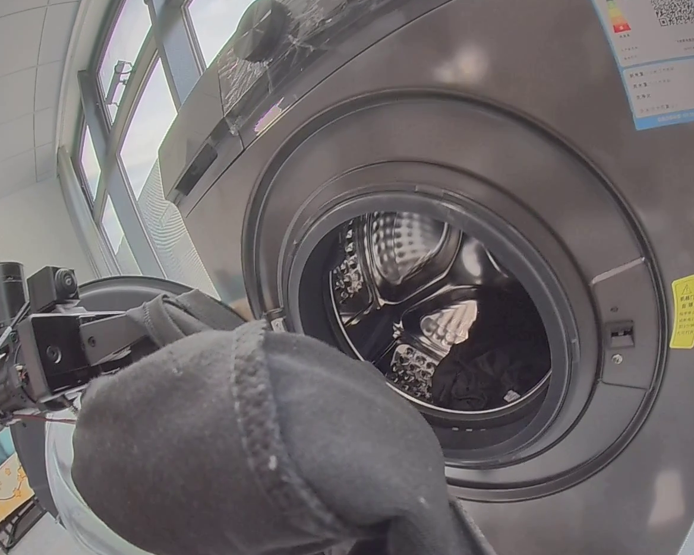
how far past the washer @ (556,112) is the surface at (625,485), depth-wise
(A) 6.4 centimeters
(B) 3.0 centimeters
B
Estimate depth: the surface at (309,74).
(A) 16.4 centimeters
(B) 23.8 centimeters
B
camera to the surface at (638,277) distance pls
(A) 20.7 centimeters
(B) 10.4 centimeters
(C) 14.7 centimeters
C
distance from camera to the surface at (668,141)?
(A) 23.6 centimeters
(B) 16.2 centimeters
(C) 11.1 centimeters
C
